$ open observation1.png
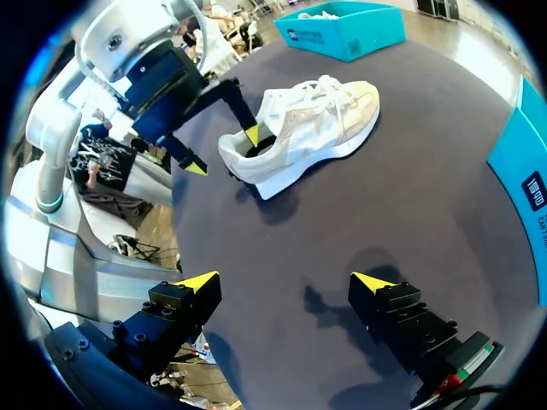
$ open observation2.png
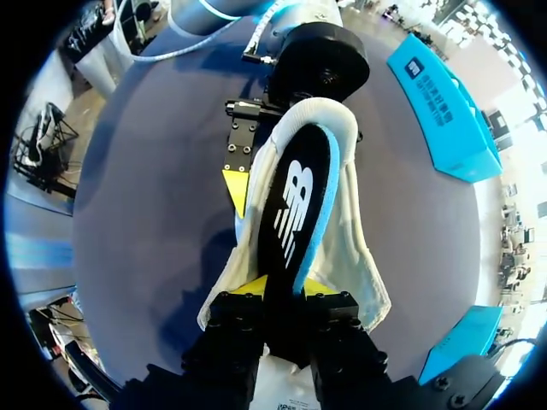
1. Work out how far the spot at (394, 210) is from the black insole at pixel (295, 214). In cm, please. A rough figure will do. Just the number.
20
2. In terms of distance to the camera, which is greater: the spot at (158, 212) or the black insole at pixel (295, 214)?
spot at (158, 212)
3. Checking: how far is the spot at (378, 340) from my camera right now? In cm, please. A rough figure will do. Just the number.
19
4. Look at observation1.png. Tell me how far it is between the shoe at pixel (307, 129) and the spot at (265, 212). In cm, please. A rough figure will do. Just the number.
16
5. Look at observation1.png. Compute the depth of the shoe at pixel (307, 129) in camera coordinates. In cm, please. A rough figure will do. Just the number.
22
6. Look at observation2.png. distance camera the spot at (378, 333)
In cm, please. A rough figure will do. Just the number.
19
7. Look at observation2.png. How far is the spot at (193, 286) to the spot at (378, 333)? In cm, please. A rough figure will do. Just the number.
25
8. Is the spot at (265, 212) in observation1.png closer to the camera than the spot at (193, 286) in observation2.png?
no
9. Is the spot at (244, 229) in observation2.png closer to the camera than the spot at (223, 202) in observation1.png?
yes
